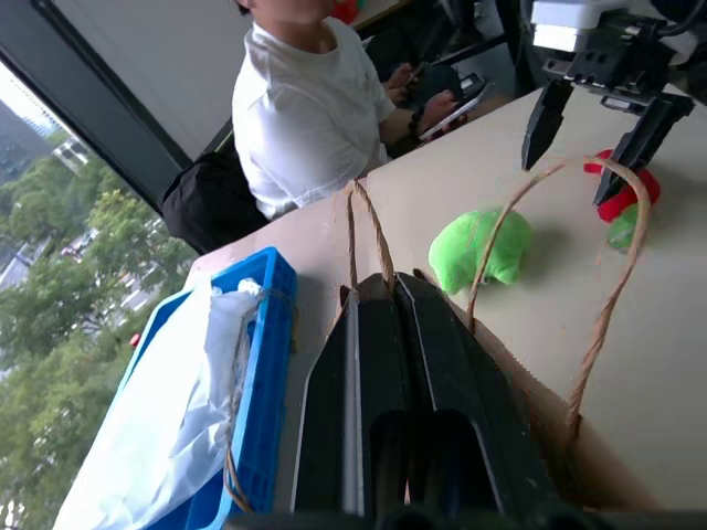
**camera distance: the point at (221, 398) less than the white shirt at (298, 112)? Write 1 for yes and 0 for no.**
1

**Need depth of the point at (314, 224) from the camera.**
It's about 0.707m away.

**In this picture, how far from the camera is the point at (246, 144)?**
I'd estimate 0.779m.

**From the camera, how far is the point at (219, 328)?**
About 0.417m.

